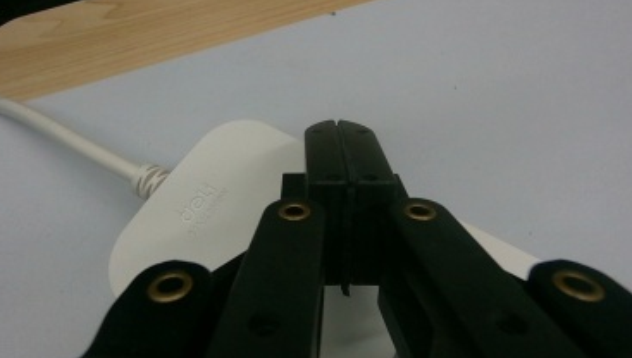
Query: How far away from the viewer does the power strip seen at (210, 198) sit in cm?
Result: 11.0 centimeters
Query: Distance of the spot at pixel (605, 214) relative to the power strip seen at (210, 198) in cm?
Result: 14.0 centimeters
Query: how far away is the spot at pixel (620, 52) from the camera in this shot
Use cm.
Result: 17.2 centimeters
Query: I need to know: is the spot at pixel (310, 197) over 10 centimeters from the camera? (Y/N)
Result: N
